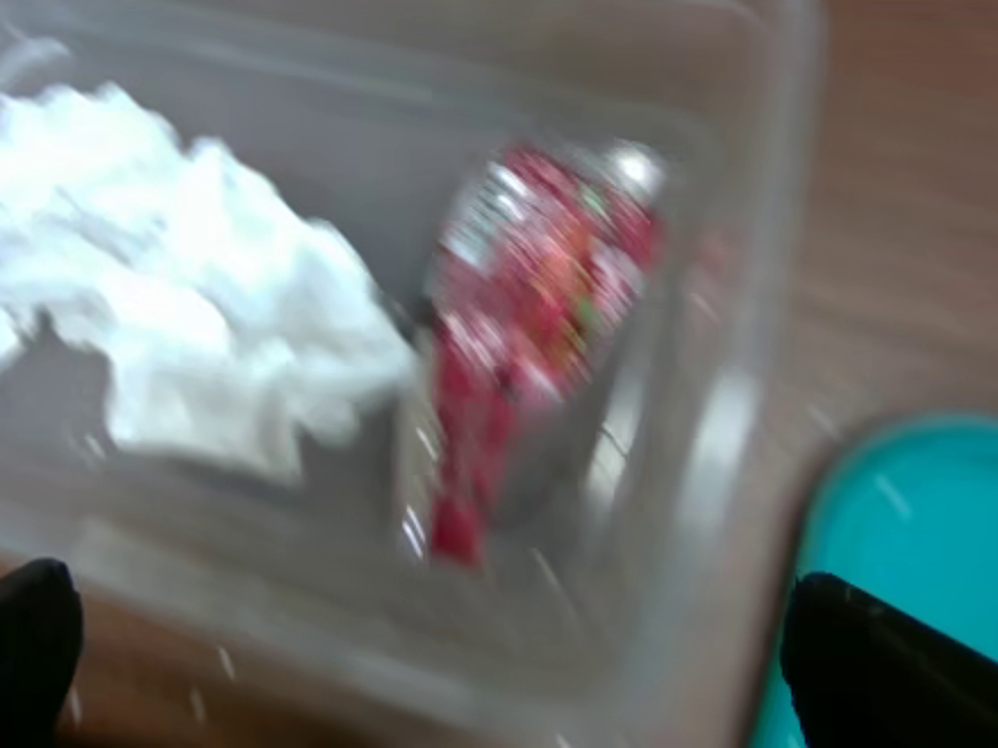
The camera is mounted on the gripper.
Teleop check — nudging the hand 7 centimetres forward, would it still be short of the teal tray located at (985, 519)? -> Yes
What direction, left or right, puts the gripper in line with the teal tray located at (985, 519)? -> Right, no doubt.
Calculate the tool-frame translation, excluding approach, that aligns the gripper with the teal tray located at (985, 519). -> It's 18.2 centimetres right and 8.6 centimetres down.
